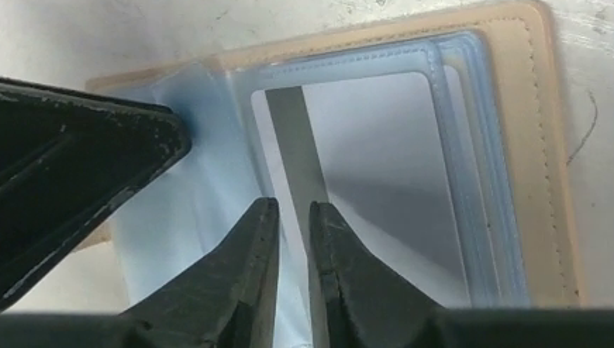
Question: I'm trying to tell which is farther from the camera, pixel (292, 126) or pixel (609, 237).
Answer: pixel (292, 126)

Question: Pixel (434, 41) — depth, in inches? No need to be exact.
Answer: approx. 6 inches

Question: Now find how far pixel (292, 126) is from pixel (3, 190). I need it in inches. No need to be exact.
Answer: approx. 3 inches

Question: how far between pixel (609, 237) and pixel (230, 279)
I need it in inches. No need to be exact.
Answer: approx. 4 inches

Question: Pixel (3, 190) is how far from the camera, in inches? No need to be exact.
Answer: approx. 6 inches

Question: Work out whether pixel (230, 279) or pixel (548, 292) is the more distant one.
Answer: pixel (548, 292)

